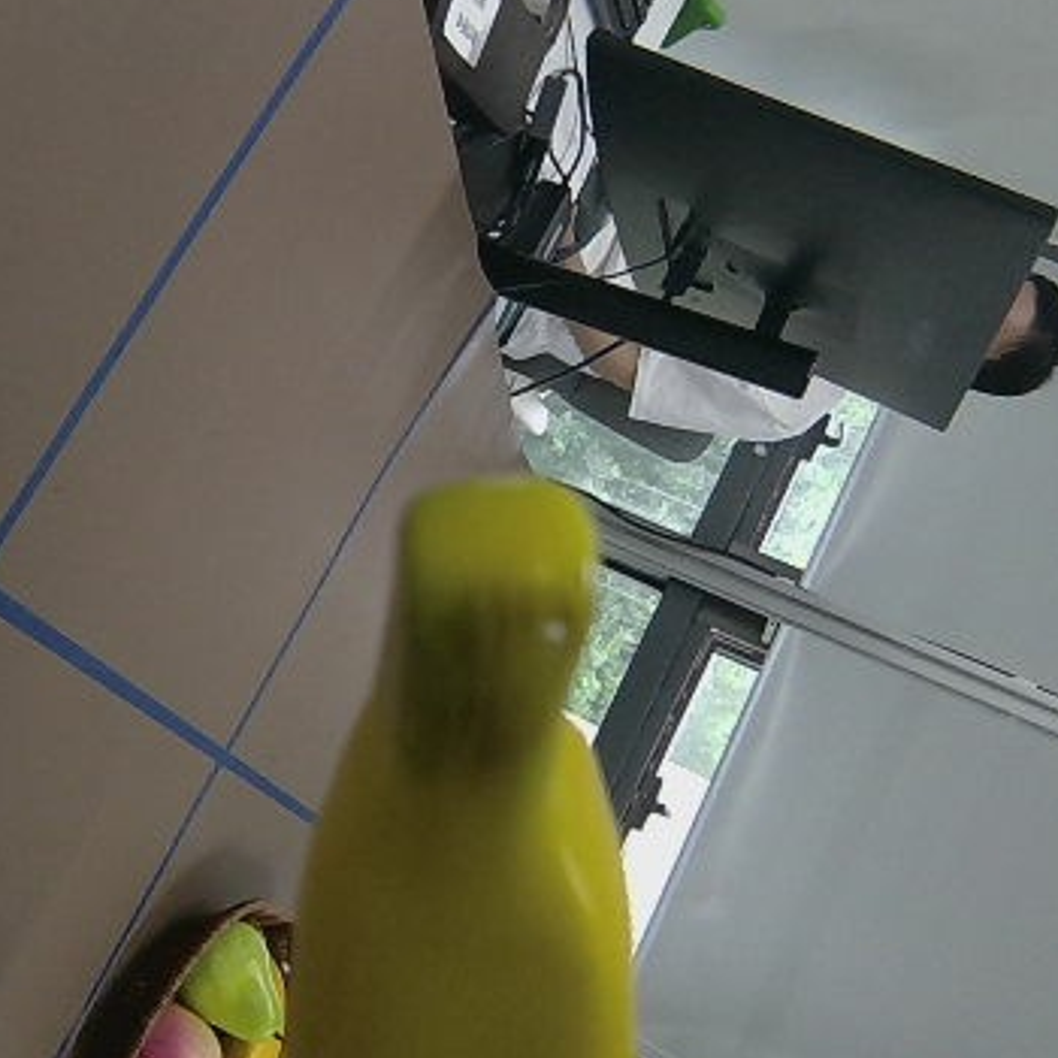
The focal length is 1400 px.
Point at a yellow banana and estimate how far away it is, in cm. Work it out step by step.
Position in the image: (460, 980)
Opposite edges: (318, 832), (615, 832)
Apparent size = 615 − 318 = 297 px
Real size ≈ 3.1 cm
Distance = focal length × real size ÷ apparent size = 1400 × 3.1 ÷ 297 = 14.6 cm
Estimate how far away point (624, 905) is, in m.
0.148
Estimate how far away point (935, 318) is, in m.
1.030
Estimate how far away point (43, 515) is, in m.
0.637
